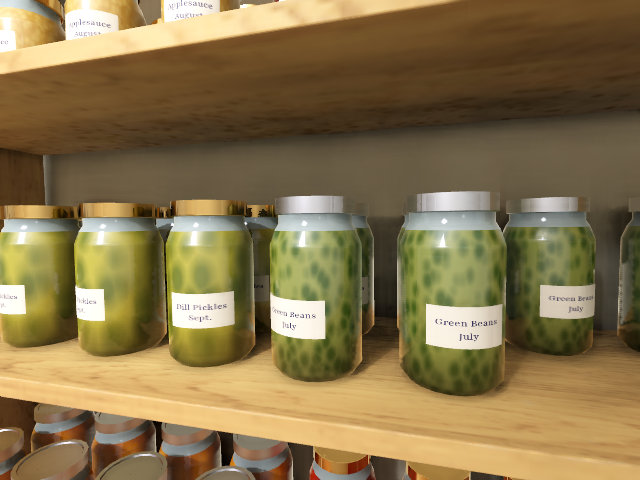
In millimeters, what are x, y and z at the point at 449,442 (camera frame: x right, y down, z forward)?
(86, 134, 224)

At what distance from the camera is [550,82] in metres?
0.334

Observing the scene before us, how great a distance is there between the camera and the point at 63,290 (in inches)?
16.28

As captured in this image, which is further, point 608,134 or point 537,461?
point 608,134

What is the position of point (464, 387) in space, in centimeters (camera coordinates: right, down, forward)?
(11.7, 11.9, 27.3)

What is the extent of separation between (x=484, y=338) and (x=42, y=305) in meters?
0.477

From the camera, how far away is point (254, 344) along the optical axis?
1.243 feet

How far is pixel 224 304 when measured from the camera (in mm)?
338

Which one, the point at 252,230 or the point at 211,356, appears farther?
the point at 252,230

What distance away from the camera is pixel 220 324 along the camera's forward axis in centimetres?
33.7

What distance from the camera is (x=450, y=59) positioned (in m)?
0.284

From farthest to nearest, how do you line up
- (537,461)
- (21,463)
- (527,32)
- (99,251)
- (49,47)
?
(21,463), (99,251), (49,47), (527,32), (537,461)

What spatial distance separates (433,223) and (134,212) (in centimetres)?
31.7

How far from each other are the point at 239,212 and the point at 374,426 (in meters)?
0.234

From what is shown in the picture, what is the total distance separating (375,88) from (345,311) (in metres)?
0.225

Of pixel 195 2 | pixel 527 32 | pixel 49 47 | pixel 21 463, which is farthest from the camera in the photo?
pixel 21 463

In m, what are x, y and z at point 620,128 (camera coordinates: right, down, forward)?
(0.391, -0.145, 0.441)

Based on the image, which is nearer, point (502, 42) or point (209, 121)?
point (502, 42)

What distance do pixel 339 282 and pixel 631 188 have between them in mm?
426

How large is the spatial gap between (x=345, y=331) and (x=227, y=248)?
0.141 m

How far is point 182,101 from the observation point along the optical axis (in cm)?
37.5

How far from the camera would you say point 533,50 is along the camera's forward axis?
0.271 m

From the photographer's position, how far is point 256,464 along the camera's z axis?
1.516ft
